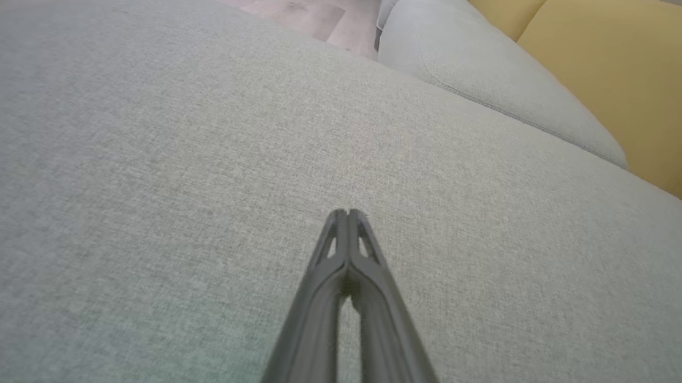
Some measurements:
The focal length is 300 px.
Of point x=98, y=134 and point x=134, y=284, the one sitting further away is point x=98, y=134.
The distance from the camera to point x=119, y=10 is 10.3 in.
With point x=248, y=343 set to zero depth, point x=592, y=120 sits at 23.1 in.
